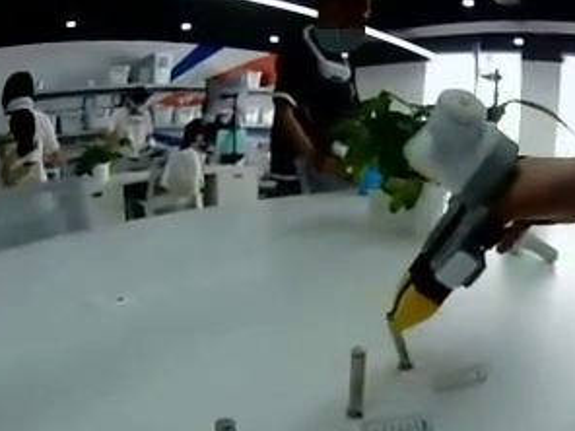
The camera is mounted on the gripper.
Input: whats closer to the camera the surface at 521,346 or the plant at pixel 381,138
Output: The surface at 521,346
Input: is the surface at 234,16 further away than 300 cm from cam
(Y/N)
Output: Y
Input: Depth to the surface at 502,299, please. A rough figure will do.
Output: 52 cm
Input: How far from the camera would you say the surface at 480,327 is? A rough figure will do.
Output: 44 cm
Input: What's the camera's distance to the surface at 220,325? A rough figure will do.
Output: 47 cm
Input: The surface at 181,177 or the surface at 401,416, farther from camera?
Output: The surface at 181,177
